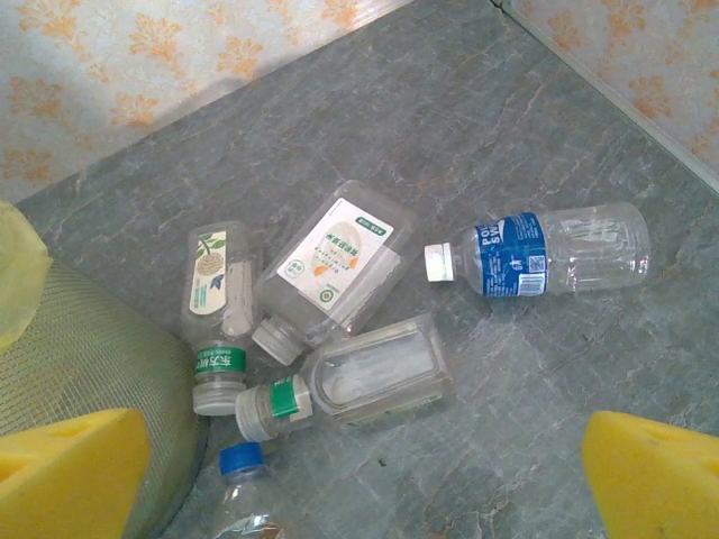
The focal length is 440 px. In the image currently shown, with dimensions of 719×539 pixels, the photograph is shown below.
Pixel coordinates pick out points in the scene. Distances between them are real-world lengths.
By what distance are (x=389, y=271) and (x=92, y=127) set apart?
0.415 metres

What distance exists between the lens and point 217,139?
527 millimetres

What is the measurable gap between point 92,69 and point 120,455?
52.4cm

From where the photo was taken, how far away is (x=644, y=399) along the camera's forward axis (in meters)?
0.318

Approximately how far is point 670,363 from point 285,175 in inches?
15.34

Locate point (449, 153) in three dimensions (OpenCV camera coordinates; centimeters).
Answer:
(8.8, -11.5, 45.0)

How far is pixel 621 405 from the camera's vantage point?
319 mm

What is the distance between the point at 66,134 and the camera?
0.512m

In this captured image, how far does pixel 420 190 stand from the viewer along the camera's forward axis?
0.437m

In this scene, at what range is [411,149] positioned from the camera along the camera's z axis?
46.1cm

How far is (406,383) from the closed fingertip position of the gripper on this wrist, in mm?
214

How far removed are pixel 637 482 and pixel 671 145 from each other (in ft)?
1.414

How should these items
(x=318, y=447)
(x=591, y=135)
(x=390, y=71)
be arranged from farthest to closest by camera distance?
(x=390, y=71), (x=591, y=135), (x=318, y=447)

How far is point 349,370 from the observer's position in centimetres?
31.3

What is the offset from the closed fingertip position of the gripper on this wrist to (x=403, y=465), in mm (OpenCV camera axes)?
(30, 115, 236)

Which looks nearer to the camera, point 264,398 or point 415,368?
point 415,368

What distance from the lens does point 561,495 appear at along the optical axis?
0.301 meters

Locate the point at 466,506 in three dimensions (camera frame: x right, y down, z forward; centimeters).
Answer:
(7.3, 17.1, 30.9)

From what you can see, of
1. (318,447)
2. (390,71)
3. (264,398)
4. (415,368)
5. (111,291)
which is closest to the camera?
(415,368)

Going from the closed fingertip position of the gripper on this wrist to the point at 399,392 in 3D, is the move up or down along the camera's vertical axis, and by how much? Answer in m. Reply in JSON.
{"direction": "down", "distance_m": 0.052}

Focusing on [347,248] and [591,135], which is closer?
[347,248]

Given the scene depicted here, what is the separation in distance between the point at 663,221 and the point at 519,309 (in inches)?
5.82

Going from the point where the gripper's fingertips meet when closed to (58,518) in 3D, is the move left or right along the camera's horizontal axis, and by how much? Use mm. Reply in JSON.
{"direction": "left", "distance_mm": 48}

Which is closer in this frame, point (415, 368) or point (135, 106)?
point (415, 368)

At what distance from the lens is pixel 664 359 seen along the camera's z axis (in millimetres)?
326

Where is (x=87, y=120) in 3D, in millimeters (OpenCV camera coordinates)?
(-326, -171, 511)

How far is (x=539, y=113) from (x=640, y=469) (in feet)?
1.446
